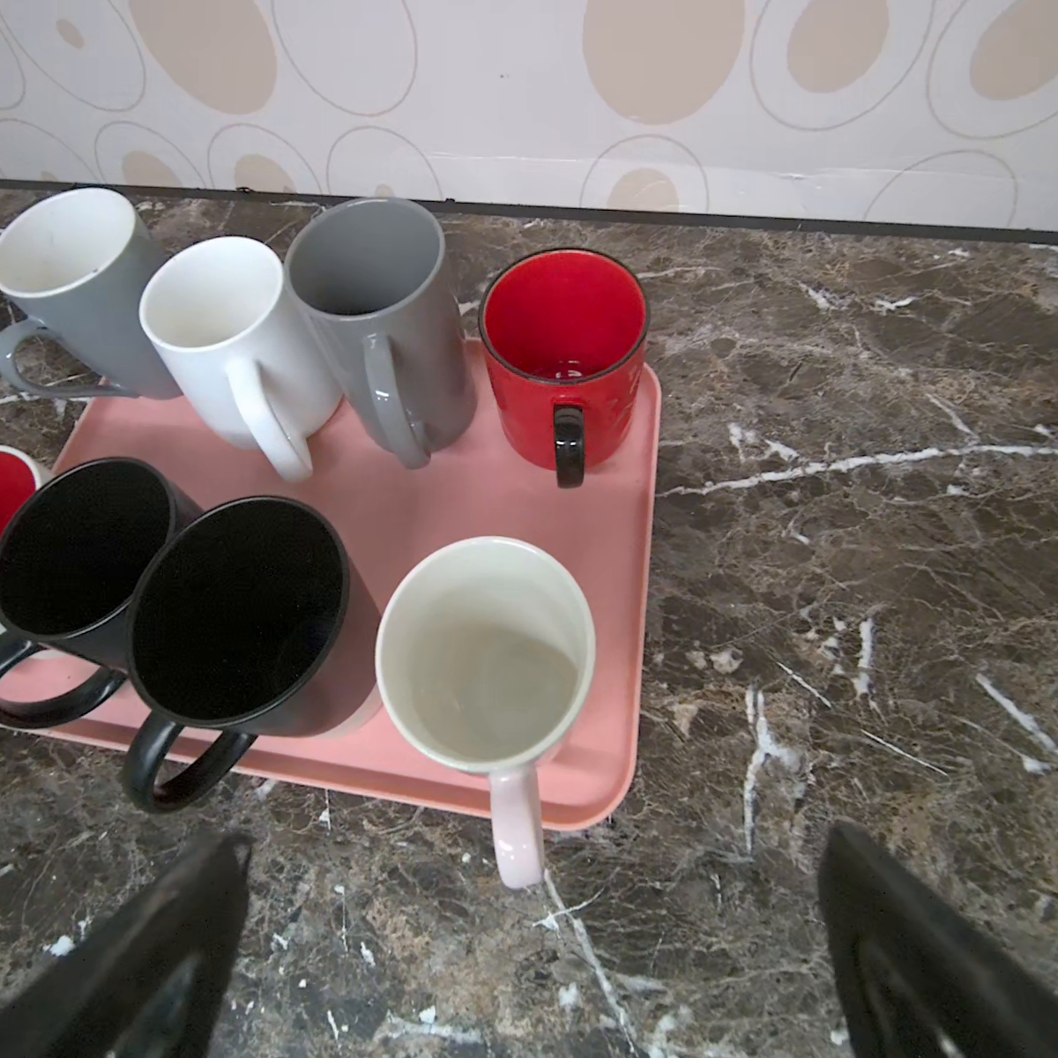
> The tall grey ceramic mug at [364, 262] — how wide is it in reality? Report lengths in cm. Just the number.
7
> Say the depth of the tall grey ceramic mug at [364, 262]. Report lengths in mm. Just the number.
324
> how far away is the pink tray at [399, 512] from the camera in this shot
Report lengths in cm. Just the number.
36
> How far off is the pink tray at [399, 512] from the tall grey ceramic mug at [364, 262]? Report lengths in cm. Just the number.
13
